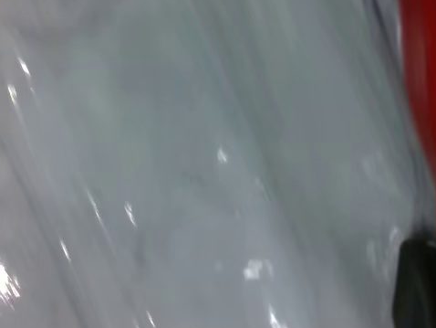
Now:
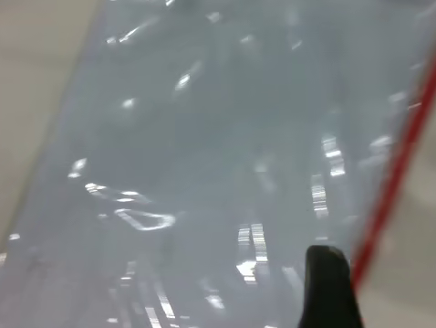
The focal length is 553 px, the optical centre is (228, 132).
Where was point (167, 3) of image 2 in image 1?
out of view
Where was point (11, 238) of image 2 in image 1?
out of view
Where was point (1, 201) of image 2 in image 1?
out of view
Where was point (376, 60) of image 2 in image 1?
out of view
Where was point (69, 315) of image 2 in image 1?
out of view
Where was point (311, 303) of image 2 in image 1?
on the gripper
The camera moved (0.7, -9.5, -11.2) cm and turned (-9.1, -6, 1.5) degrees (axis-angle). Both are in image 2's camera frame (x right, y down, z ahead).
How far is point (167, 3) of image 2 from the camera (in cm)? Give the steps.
Same point in image 1: out of view, so can't triangulate
Depth by eye ≈ 36.8 cm
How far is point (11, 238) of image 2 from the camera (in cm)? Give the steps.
Same point in image 1: out of view, so can't triangulate
Depth by eye ≈ 39.5 cm
